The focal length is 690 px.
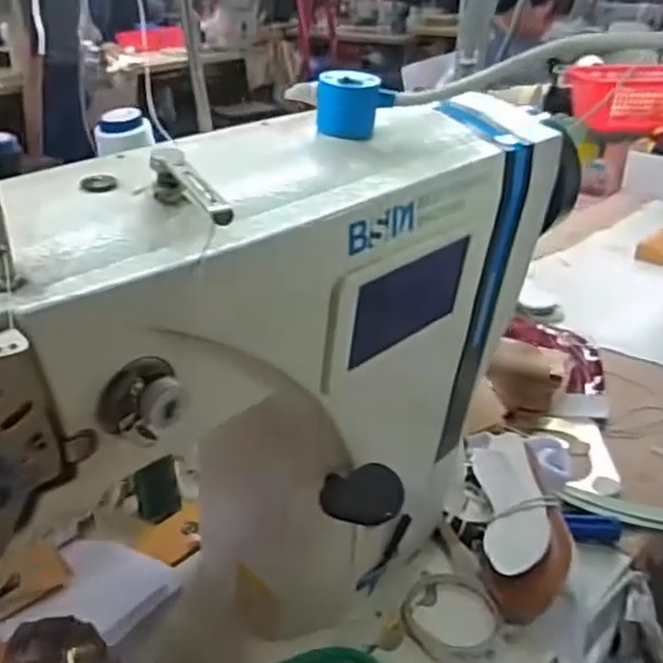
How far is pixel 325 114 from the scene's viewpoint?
1.370 feet

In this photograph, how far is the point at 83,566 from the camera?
0.618 metres

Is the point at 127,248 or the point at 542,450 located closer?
the point at 127,248

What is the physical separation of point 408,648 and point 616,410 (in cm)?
44.8

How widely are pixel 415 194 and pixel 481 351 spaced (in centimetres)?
20.9

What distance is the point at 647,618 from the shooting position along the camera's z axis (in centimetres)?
64.5

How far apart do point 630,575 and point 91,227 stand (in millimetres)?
597

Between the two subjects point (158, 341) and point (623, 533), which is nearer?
point (158, 341)

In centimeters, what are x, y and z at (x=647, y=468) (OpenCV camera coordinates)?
(36.7, 16.0, 82.9)

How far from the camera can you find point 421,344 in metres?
0.681

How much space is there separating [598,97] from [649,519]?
1.441 meters

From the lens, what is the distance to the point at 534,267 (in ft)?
4.148

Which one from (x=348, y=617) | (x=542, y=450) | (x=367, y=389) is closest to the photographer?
(x=348, y=617)

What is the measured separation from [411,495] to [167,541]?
0.245 meters

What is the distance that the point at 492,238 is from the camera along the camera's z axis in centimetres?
48.5

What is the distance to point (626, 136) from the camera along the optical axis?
176.7 centimetres

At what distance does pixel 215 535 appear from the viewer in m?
0.606

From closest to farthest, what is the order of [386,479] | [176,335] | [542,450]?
[176,335] < [386,479] < [542,450]

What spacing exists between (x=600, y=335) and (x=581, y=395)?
190mm

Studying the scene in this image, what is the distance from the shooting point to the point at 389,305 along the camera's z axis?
0.419 m

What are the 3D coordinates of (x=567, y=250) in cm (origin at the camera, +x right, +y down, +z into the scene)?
(44.5, -15.4, 134.3)

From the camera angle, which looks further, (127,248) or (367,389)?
(367,389)

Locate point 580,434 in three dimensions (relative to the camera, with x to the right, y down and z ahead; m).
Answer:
(0.295, 0.123, 0.842)
